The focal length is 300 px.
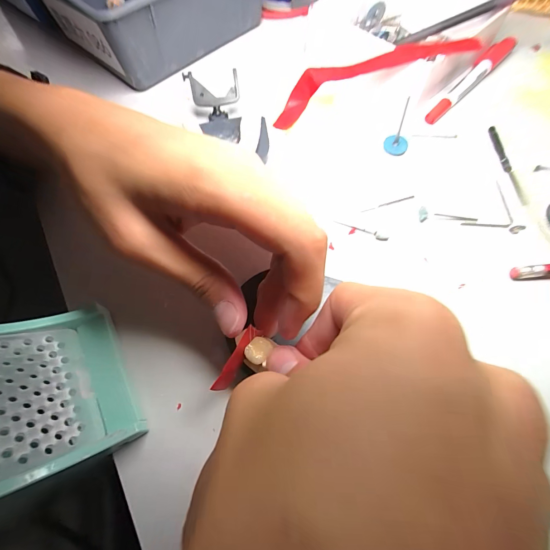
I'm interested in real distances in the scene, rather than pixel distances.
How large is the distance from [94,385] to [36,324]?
0.044 m

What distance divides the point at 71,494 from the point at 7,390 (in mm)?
139

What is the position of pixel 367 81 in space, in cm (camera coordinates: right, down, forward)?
(7.3, -15.2, 23.8)

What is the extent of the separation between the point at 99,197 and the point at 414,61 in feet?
0.787

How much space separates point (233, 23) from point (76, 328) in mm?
307

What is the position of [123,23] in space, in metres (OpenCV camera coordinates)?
(-0.112, -0.186, 0.224)

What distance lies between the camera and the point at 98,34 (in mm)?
241

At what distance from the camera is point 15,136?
17.6cm

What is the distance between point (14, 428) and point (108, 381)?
1.58 inches

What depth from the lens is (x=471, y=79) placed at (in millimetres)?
264

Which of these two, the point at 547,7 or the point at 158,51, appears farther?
the point at 547,7

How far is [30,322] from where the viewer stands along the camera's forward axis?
0.513ft

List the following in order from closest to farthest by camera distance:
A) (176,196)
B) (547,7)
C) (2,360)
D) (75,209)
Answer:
1. (176,196)
2. (2,360)
3. (75,209)
4. (547,7)

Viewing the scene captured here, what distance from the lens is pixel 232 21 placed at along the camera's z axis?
0.289 meters

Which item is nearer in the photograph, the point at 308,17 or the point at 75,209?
the point at 75,209

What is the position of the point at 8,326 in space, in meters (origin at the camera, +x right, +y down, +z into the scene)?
(-0.133, 0.026, 0.151)

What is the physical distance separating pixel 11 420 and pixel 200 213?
0.122 metres

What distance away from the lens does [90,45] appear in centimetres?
26.9

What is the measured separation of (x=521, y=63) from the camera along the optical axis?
0.292 meters

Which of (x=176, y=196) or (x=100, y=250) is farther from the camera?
(x=100, y=250)

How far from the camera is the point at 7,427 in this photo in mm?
128

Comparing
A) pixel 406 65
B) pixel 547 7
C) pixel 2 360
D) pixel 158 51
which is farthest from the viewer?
pixel 547 7

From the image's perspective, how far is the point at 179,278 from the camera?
13.7 centimetres
